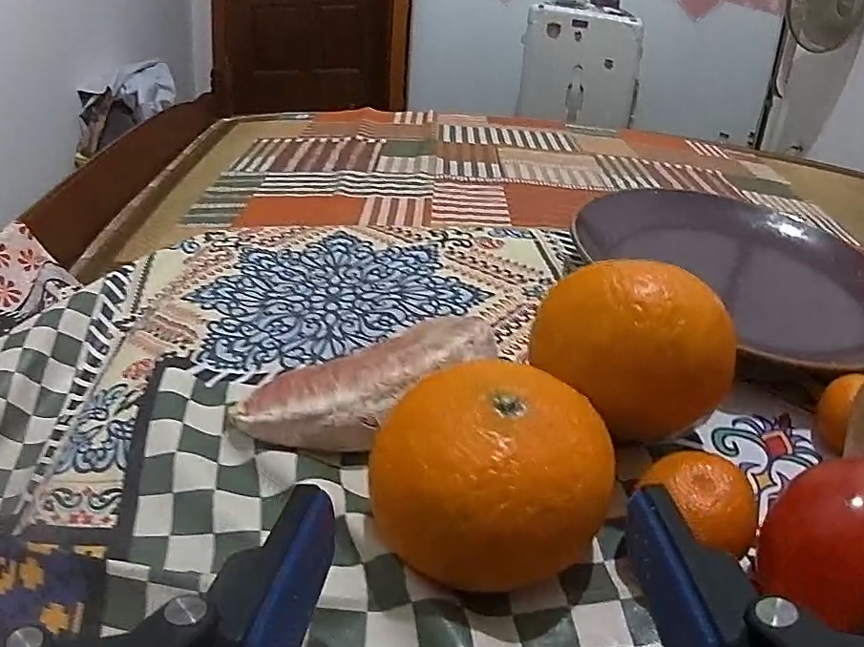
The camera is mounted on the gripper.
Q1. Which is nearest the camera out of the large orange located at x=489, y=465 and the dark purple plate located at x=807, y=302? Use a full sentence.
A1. Checking the large orange located at x=489, y=465 against the dark purple plate located at x=807, y=302, the one with less depth is the large orange.

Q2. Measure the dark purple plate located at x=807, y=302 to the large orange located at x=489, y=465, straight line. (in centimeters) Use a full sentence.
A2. The straight-line distance between the dark purple plate located at x=807, y=302 and the large orange located at x=489, y=465 is 23.7cm.

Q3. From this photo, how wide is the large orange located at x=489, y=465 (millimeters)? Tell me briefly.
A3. Measured across, the large orange located at x=489, y=465 comes to 60mm.

